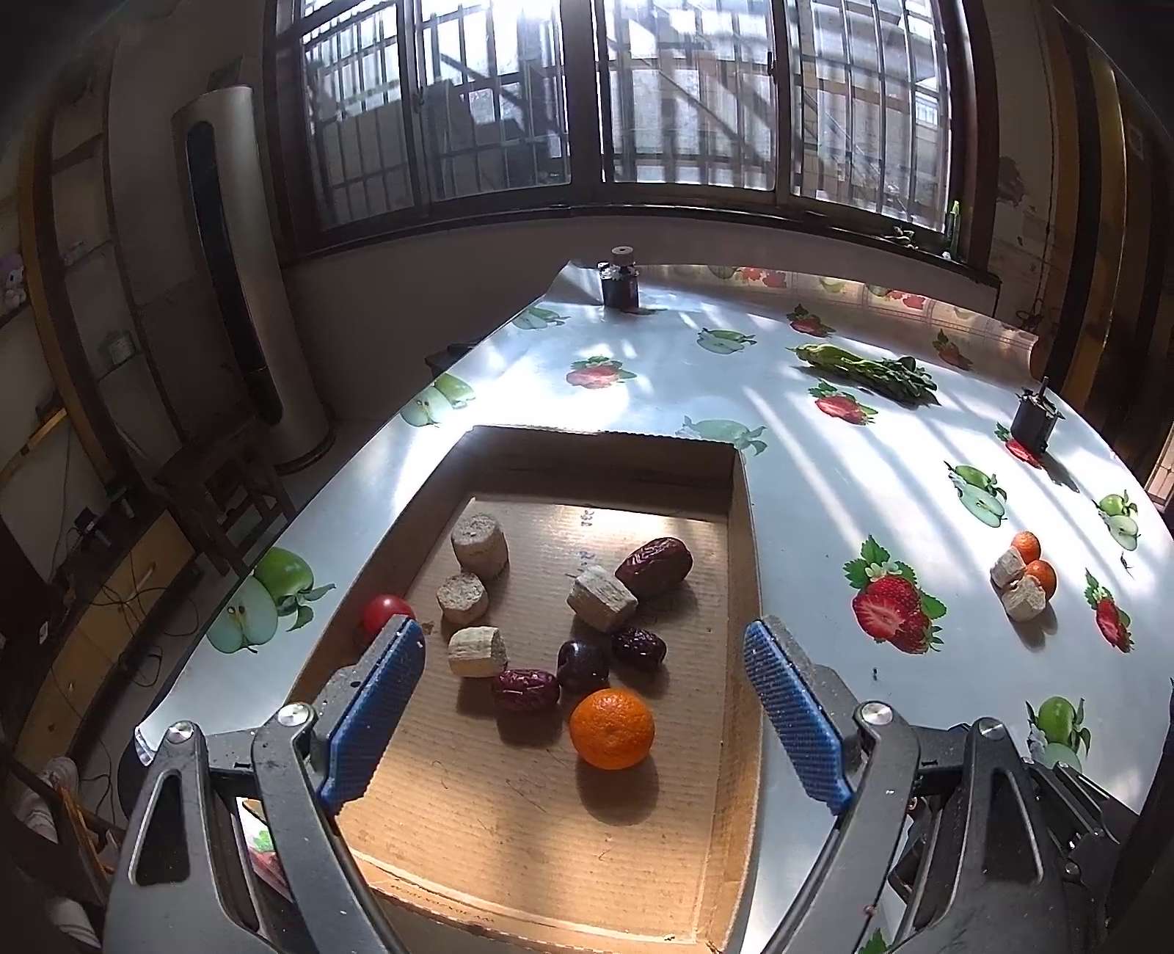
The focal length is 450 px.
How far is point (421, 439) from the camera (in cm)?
38.3
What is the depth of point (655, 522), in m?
0.299
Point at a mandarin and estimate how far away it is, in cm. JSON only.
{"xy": [613, 730], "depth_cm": 16.5}
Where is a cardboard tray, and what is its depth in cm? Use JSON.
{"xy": [483, 826], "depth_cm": 15.6}
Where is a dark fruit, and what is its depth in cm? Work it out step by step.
Position in the image: (637, 647)
Edge pixels: (612, 636), (663, 659)
Size in pixels = √((663 - 612)² + (659 - 636)²) = 56 px
Physical size ≈ 2.8 cm
Depth = focal length × physical size / size in pixels = 450 × 2.8 / 56 = 22.5 cm
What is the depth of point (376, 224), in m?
1.433
